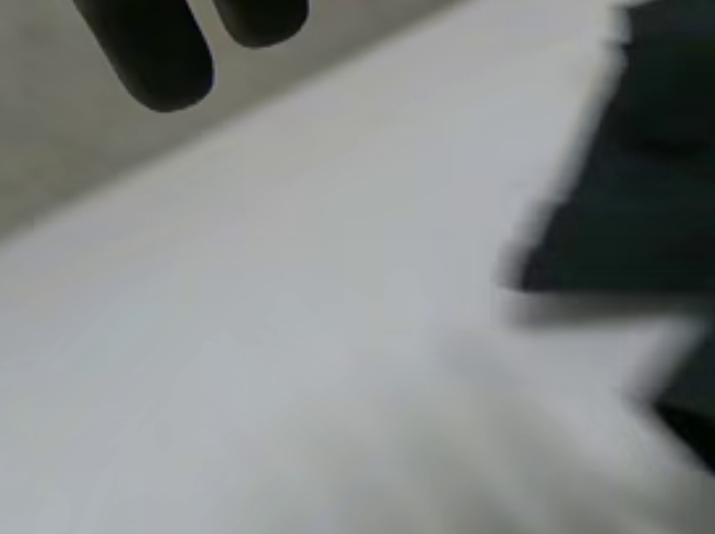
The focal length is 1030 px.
The depth of the point at (x=569, y=17) is sixty-one centimetres.
The 3D distance between the point at (x=475, y=325) and the point at (x=525, y=77) comes to twenty-two centimetres.
The point at (x=472, y=503) and the point at (x=273, y=189) are thirty centimetres apart.
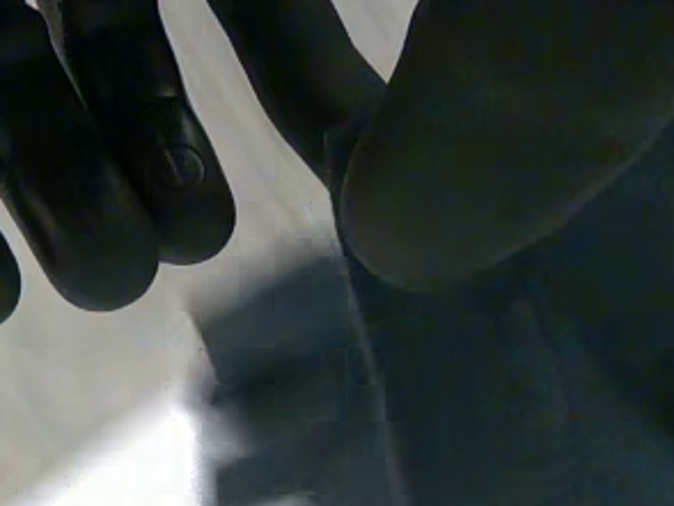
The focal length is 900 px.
The depth of the point at (x=46, y=356) is fifty-eight centimetres.
The 3D distance between the point at (x=287, y=204) and the point at (x=24, y=378) comes to twenty-two centimetres.
The point at (x=205, y=280) and the point at (x=175, y=406) are nine centimetres apart.
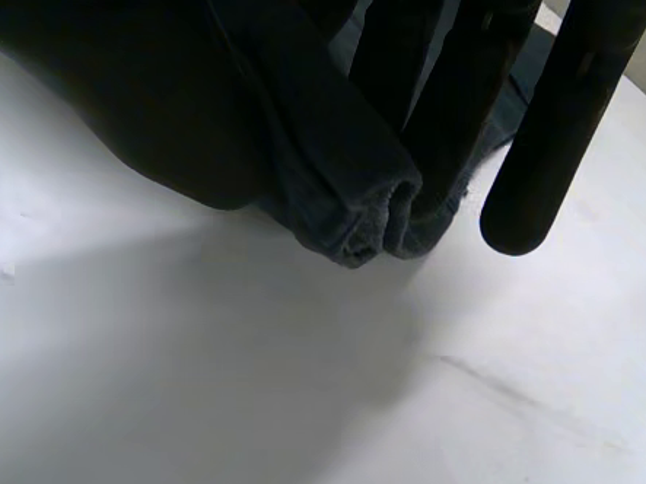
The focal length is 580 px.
The depth of the point at (x=3, y=474) is eleven centimetres.
The 3D distance between the point at (x=283, y=244) and the point at (x=75, y=133) comes to seven centimetres.
